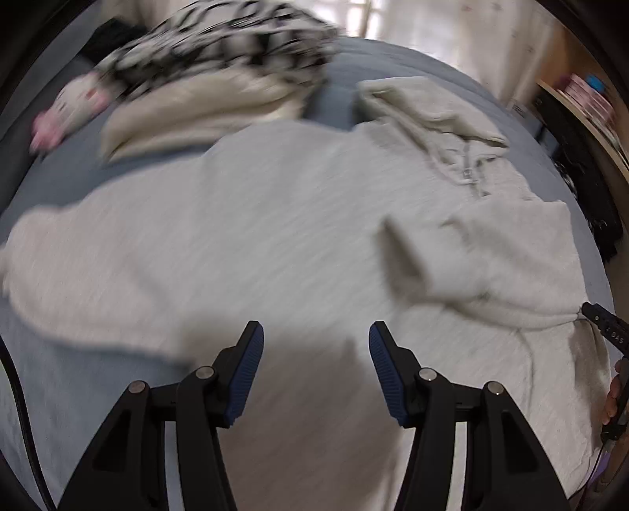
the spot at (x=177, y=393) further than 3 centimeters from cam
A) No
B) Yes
B
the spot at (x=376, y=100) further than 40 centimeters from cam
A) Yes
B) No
B
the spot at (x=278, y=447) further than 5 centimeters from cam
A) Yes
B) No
A
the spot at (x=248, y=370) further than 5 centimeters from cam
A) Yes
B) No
A
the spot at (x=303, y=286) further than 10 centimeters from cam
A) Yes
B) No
A
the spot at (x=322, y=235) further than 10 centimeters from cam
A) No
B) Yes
B
